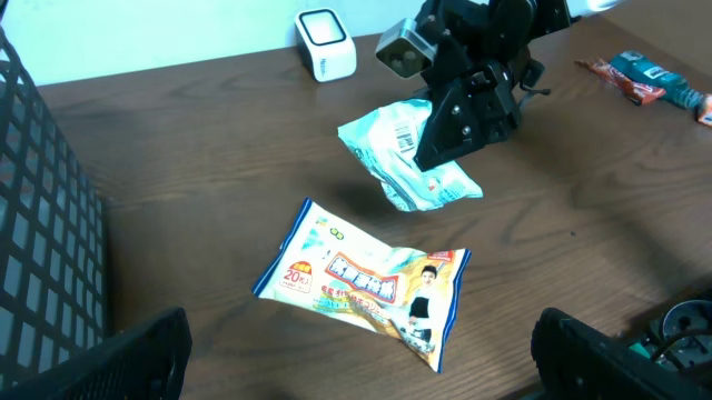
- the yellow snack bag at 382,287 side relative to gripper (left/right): Right.
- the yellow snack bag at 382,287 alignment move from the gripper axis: Right by 0.026 metres / down by 0.199 metres.
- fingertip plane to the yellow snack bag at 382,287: 0.257 metres.
